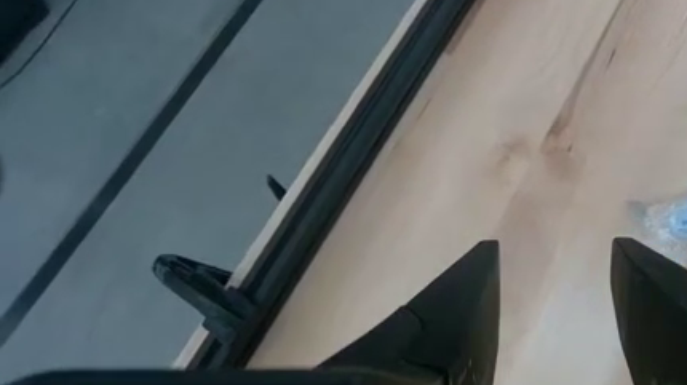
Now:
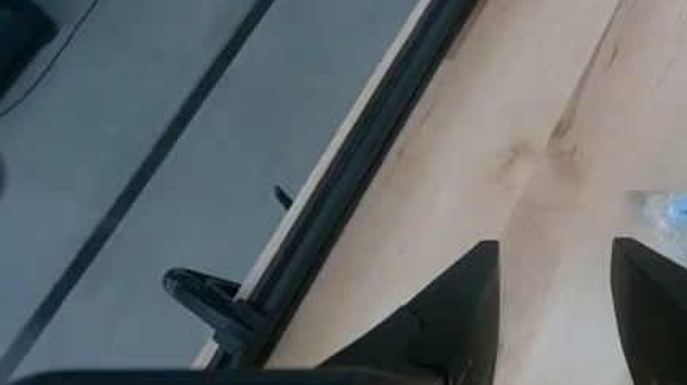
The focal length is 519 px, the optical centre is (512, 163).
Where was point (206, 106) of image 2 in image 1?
[199, 92]
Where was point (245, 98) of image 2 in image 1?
[239, 85]
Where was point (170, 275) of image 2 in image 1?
[160, 261]
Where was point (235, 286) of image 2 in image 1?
[226, 274]
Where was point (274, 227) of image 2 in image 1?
[266, 217]
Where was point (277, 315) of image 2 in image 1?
[267, 304]
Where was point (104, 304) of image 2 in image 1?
[90, 289]
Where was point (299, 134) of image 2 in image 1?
[293, 124]
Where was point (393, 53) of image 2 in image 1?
[393, 45]
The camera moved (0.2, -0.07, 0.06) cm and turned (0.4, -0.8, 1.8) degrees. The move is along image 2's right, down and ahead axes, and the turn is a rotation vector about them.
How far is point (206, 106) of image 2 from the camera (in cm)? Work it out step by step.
In image 1: (199, 92)
Lens distortion: small
With the camera's turn undone = (199, 92) rotated by (-0.4, 0.8, -1.8) degrees = (207, 106)
Shift in x = 207 - 206 = 1 px, too small to triangulate
Depth ≈ 171.1 cm
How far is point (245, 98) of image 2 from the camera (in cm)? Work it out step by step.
In image 1: (239, 85)
Lens distortion: small
With the camera's turn undone = (239, 85) rotated by (-0.4, 0.8, -1.8) degrees = (246, 98)
Shift in x = 246 - 245 = 1 px, too small to triangulate
Depth ≈ 167.6 cm
